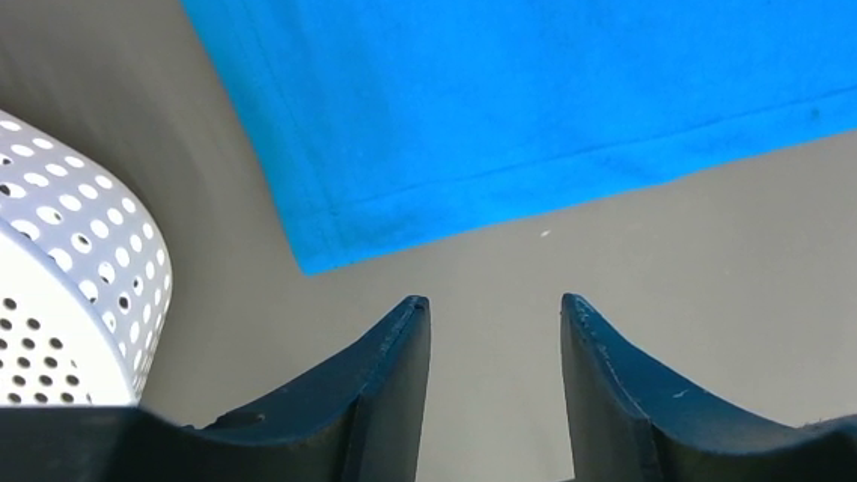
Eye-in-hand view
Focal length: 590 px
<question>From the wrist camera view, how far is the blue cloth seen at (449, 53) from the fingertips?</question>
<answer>about 10.1 cm</answer>
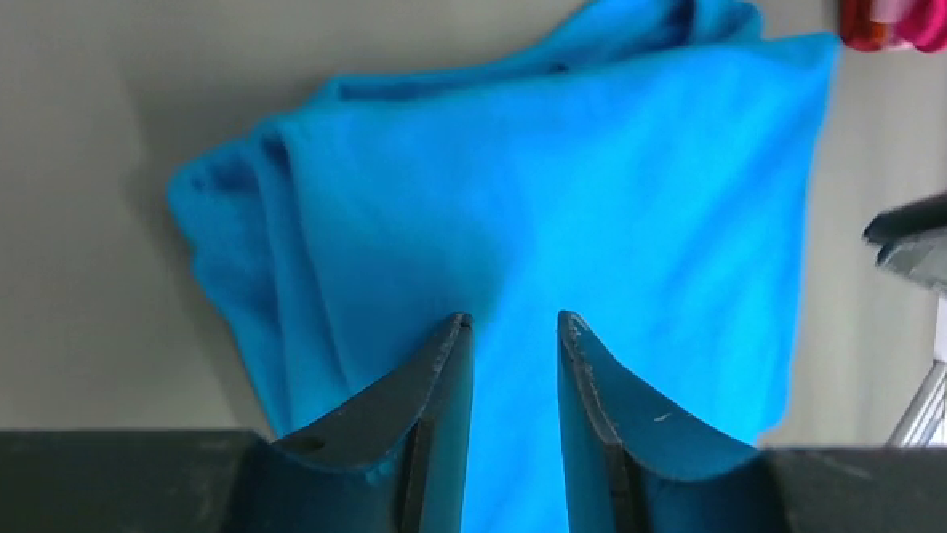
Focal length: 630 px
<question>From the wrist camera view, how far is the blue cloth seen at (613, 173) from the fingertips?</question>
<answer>about 6.4 cm</answer>
